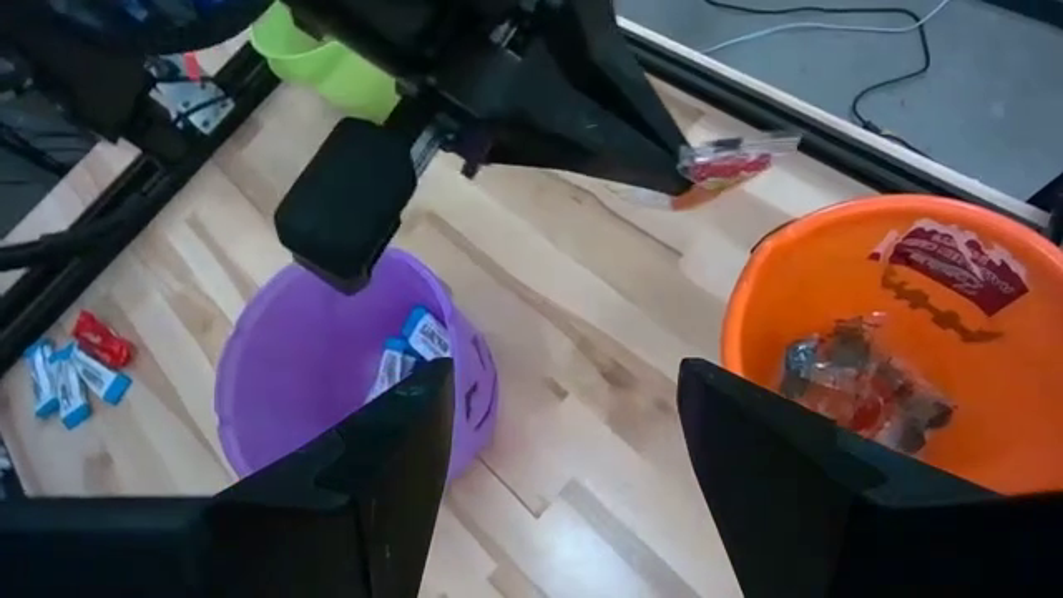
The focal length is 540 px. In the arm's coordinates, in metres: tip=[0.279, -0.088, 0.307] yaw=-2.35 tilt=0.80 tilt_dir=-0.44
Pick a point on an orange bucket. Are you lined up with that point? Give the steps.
Orange bucket: pixel (920, 258)
Where the gripper would land if it went straight down: (684, 475)
Gap right in the image ≈ 0.148 m
Gap up in the image ≈ 0.109 m
Image right, in the arm's axes = (cos(yaw), sin(yaw)) = (cos(-2.35), sin(-2.35)) = (-0.703, -0.711)
Image up, in the arm's axes = (-sin(yaw), cos(yaw)) = (0.711, -0.703)
Move = gap right × image right + gap up × image up = 0.148 × (-0.703, -0.711) + 0.109 × (0.711, -0.703) = (-0.027, -0.182) m
New position = tip + move = (0.279, -0.088) + (-0.027, -0.182) = (0.252, -0.270) m
Length of the move = √((-0.027)² + (-0.182)²) = 0.184 m
Lined up (within 0.02 m)? 0.184 ≥ 0.02, so no
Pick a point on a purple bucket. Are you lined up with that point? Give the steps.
Purple bucket: pixel (304, 348)
Where the gripper would land if it went straight down: (684, 475)
Gap right in the image ≈ -0.274 m
Gap up in the image ≈ 0.095 m
Image right, in the arm's axes = (cos(yaw), sin(yaw)) = (cos(-2.35), sin(-2.35)) = (-0.703, -0.711)
Image up, in the arm's axes = (-sin(yaw), cos(yaw)) = (0.711, -0.703)
Move = gap right × image right + gap up × image up = -0.274 × (-0.703, -0.711) + 0.095 × (0.711, -0.703) = (0.260, 0.128) m
New position = tip + move = (0.279, -0.088) + (0.260, 0.128) = (0.539, 0.040) m
Length of the move = √(0.260² + 0.128²) = 0.290 m
Lined up (within 0.02 m)? 0.290 ≥ 0.02, so no
